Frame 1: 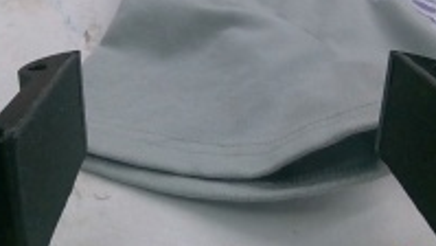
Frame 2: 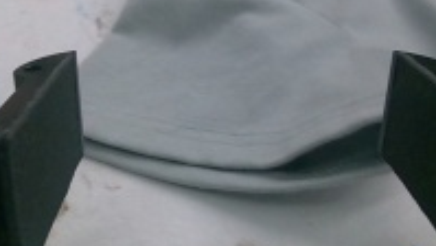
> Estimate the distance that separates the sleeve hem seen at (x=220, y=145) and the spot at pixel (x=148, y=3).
3.6 in
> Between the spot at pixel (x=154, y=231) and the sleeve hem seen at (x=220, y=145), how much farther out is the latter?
1.0 in
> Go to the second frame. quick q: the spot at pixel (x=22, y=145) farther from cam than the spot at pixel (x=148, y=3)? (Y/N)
N
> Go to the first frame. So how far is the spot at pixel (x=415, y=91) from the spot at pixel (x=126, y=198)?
3.9 in
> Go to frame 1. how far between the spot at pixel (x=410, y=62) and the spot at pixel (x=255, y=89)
4.3 in
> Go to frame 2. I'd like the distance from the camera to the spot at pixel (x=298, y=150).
6.3 in
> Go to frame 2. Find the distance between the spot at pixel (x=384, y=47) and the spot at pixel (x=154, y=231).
4.7 in
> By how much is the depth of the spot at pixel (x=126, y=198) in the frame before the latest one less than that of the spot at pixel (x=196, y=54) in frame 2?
2.1 in
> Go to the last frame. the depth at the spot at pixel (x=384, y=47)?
7.8 in
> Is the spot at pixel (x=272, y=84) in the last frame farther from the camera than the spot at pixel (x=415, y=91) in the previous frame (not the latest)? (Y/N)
Y
